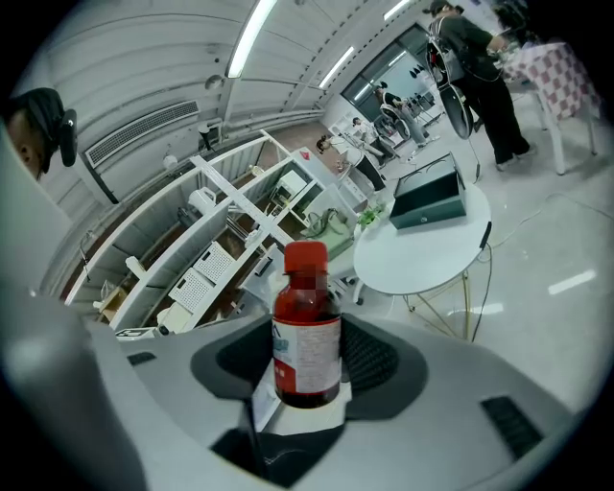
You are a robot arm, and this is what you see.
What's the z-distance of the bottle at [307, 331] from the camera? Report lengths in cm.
7.7 centimeters.

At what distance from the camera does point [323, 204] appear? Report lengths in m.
1.250 meters.

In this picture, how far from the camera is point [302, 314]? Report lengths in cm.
8.0 centimeters.

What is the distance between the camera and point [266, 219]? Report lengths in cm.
123.0 centimeters.

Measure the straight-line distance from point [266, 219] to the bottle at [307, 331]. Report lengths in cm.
123.3 centimeters.

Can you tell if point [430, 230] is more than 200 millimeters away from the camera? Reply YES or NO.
YES.

